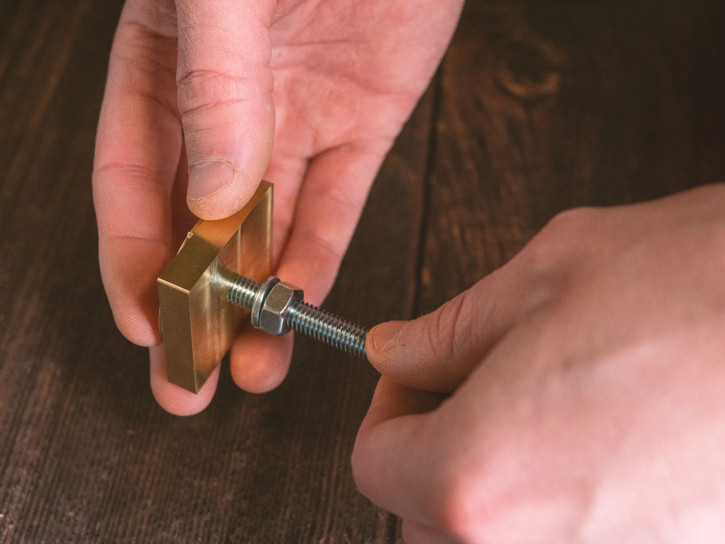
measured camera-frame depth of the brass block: 0.24 meters
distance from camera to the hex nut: 0.25 meters
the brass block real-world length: 0.05 meters
